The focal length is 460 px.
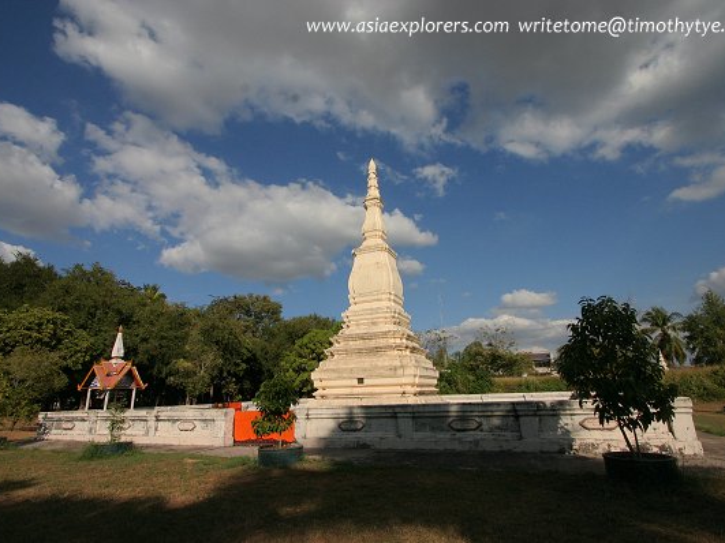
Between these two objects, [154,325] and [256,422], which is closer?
[256,422]

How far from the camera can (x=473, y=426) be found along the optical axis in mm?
12481

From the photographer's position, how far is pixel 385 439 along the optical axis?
13450mm

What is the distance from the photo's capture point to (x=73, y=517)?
6995mm

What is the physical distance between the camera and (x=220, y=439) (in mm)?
15578

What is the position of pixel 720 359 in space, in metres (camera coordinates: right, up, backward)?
(36.35, -8.98, -45.91)

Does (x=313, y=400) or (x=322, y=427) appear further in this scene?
(x=313, y=400)

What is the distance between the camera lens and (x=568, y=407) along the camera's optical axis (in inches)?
453

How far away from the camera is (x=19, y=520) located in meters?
6.95

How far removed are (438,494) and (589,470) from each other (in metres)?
3.67

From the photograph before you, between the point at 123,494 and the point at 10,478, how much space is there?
4.35 metres

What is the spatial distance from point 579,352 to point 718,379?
33743 millimetres

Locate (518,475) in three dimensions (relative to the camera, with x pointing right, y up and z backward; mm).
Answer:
(3076, -4040, -8980)

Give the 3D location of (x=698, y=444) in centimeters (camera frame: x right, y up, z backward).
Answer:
(758, -390, -1020)

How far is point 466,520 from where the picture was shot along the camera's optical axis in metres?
6.22

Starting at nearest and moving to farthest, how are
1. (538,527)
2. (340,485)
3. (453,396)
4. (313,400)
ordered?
(538,527), (340,485), (313,400), (453,396)

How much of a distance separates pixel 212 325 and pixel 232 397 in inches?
478

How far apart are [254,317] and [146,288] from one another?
15.5 meters

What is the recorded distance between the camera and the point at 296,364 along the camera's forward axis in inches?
1199

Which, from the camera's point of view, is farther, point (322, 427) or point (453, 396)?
point (453, 396)

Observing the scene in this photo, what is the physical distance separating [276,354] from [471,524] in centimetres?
4083

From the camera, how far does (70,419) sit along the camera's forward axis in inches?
766

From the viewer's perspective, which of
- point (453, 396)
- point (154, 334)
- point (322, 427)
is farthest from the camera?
point (154, 334)
